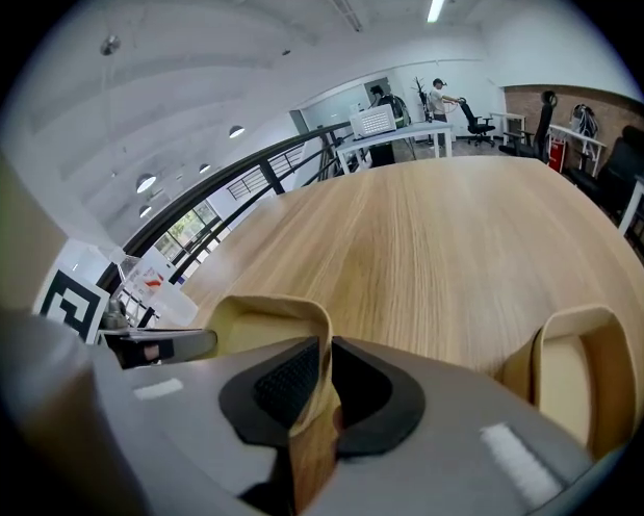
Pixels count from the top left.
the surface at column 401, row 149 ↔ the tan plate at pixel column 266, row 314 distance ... 436.4 centimeters
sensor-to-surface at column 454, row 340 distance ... 10.1 centimeters
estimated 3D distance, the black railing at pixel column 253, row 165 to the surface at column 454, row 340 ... 106.7 centimeters
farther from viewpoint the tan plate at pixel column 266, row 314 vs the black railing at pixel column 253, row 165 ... the black railing
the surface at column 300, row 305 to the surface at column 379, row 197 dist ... 29.1 centimeters
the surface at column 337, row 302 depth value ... 18.2 centimeters
